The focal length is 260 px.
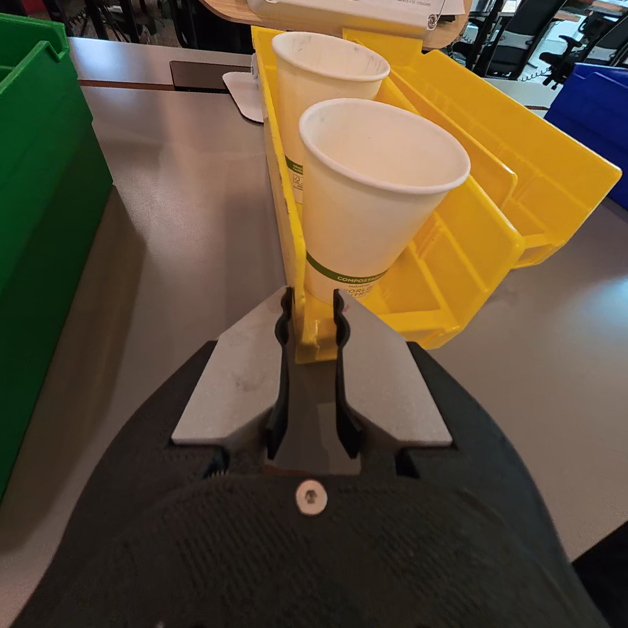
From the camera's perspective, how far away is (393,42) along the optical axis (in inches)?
11.90

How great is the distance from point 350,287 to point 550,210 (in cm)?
19.6

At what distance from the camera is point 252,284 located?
0.211 meters

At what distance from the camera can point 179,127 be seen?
319 mm

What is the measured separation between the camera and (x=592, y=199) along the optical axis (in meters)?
0.198

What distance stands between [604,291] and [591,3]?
365.5cm

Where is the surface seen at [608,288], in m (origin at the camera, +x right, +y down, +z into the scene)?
(0.310, -0.027, 0.278)

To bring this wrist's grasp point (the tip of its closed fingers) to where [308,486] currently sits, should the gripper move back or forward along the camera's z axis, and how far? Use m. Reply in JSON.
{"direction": "back", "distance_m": 0.100}

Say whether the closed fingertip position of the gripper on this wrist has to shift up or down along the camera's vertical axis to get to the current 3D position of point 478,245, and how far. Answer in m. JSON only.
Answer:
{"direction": "up", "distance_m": 0.022}

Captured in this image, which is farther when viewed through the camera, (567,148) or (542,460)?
(567,148)

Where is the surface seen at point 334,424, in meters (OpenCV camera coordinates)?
(0.013, 0.068, 0.163)

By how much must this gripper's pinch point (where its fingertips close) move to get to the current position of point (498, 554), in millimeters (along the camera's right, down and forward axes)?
(31, 54, -109)

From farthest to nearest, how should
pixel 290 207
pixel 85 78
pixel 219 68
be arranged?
pixel 219 68, pixel 85 78, pixel 290 207

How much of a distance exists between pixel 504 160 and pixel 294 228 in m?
0.254

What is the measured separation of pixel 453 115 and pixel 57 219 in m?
0.366

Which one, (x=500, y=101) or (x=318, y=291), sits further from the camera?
(x=500, y=101)

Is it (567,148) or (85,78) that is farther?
(85,78)

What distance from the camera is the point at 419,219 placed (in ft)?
0.409

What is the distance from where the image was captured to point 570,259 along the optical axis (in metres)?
0.296

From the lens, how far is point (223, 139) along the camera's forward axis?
0.320 meters

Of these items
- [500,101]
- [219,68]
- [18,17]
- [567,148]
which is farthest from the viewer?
[219,68]

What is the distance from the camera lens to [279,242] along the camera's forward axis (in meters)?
0.240

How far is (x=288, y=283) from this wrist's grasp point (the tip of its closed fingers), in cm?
2.0

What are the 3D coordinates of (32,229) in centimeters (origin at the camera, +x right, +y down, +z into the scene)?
(-14.9, -4.5, 14.0)

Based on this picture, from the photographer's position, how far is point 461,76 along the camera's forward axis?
0.897 ft

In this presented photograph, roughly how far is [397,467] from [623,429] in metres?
0.243

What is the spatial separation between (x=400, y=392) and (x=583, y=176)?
0.253 m
